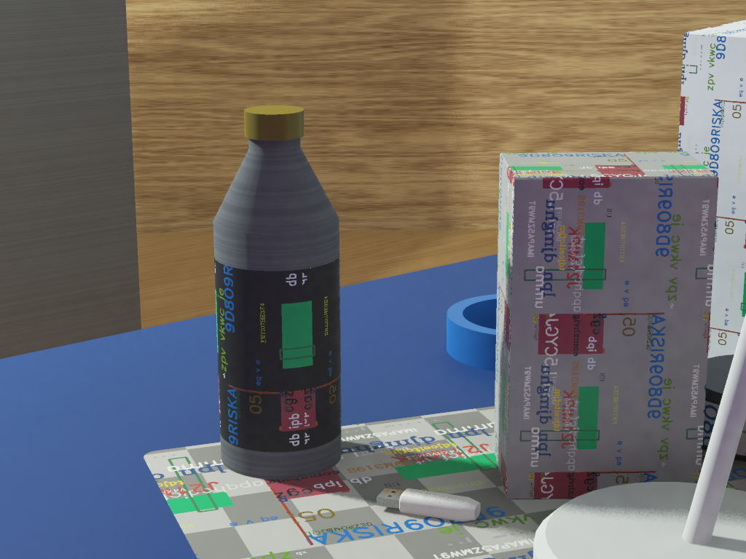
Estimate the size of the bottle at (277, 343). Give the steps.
Physical size ≈ 19.1 cm
Edge pixels: (274, 105), (280, 479)
Apparent size = √((280 - 274)² + (479 - 105)²) = 374 px
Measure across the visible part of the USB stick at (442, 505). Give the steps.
Physical size ≈ 5.1 cm
Edge pixels: (377, 496), (479, 511)
Apparent size = √((479 - 377)² + (511 - 496)²) = 103 px
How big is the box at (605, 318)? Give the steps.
Physical size ≈ 16.7 cm
Edge pixels: (602, 487), (609, 152)
Apparent size = √((609 - 602)² + (487 - 152)²) = 335 px
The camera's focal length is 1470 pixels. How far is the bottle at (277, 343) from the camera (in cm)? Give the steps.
Distance = focal length × physical size / apparent size = 1470 × 19.1 / 374 = 75.1 cm
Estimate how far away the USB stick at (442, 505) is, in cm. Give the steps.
Distance = focal length × physical size / apparent size = 1470 × 5.1 / 103 = 72.8 cm
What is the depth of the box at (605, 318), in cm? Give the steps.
Distance = focal length × physical size / apparent size = 1470 × 16.7 / 335 = 73.3 cm
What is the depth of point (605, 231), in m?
0.695
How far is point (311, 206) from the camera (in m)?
0.732
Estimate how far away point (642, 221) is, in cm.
69.4
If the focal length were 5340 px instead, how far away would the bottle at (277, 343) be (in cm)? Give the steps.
Distance = focal length × physical size / apparent size = 5340 × 19.1 / 374 = 272.7 cm
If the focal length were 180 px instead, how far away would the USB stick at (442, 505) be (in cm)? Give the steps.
Distance = focal length × physical size / apparent size = 180 × 5.1 / 103 = 8.9 cm
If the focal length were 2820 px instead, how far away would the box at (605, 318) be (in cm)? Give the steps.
Distance = focal length × physical size / apparent size = 2820 × 16.7 / 335 = 140.6 cm
